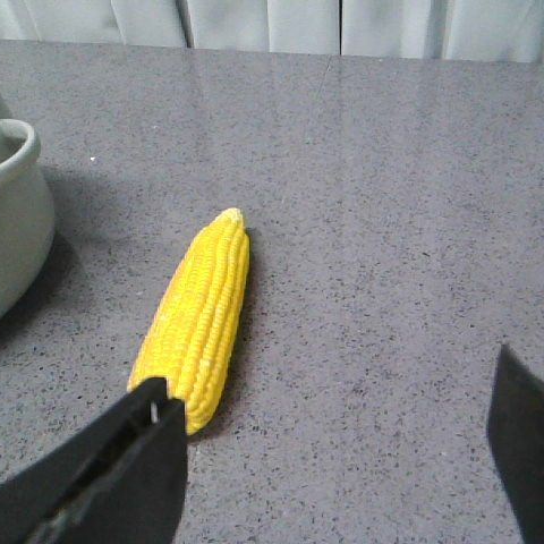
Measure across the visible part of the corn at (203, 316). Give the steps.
Physical size ~ 4.8 cm
Edge pixels: (162, 300), (236, 330)
Size in pixels = sqrt((236 - 162)**2 + (330 - 300)**2) = 80 px
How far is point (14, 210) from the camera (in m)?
0.352
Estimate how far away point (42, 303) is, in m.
0.395
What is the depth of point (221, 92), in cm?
62.9
